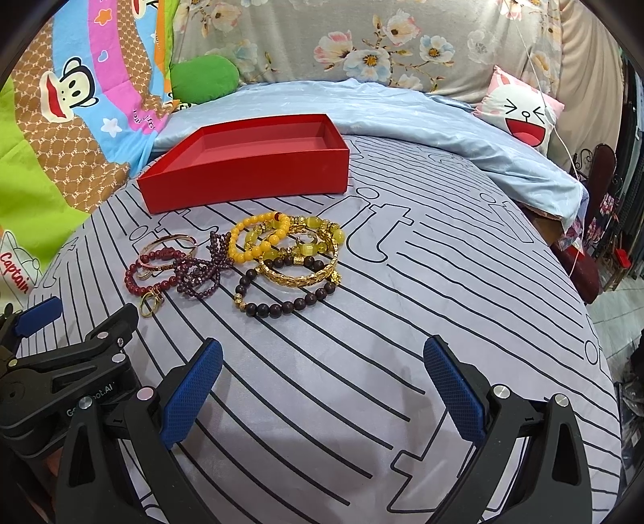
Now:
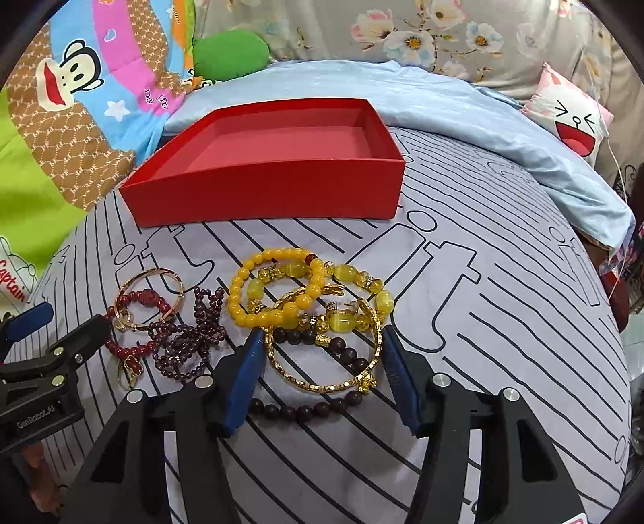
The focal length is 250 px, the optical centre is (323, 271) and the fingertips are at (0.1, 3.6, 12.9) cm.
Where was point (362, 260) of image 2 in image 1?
[324, 216]
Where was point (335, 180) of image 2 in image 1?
[301, 166]
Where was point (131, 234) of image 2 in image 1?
[142, 219]
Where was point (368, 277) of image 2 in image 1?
[328, 222]
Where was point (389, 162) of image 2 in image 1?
[338, 150]
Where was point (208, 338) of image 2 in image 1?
[220, 267]
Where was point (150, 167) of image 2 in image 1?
[159, 165]
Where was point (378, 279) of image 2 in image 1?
[335, 223]
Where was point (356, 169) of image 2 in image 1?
[314, 157]
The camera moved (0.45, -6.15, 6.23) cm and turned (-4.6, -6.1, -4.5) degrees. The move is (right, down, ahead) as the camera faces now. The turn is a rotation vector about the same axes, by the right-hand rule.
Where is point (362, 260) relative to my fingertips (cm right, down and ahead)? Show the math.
Same point in image 1: (324, 216)
Lens distortion: small
Without the rotation = (324, 216) rotated by (4.6, 6.1, 4.5) degrees = (356, 195)
Parallax in y = 195 − 260 = -65 px
Pixels from centre = 195 − 271 = -76 px
Depth = (focal length × move down − pixels from centre × move ahead) ÷ parallax = (250 × (-6.15) − (-76) × 6.23) ÷ (-65) = (-1537.5 − (-473.48)) ÷ (-65) = -1064.02 ÷ (-65) = 16.4 cm
Right of the camera = (x − centre x) × depth ÷ focal length = (362 − 323) × 16.4 ÷ 250 = 2.6 cm
Down from the camera = (y − centre y) × depth ÷ focal length = (260 − 271) × 16.4 ÷ 250 = -0.7 cm
From the fingertips = (right, down, depth) − fingertips = (2.6, -0.7, 16.4) − (0.1, 3.6, 12.9) = (2.5, -4.3, 3.5) cm
Between the fingers? no
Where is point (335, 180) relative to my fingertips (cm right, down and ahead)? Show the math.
Same point in image 1: (301, 166)
Lens distortion: too large to triangulate
Depth by eye ≈ 16.4 cm
Right of the camera ≈ 0.9 cm
Down from the camera ≈ -6.3 cm
From the fingertips = (right, down, depth) − fingertips = (0.9, -6.3, 16.4) − (0.1, 3.6, 12.9) = (0.8, -9.9, 3.5) cm
Between the fingers? no
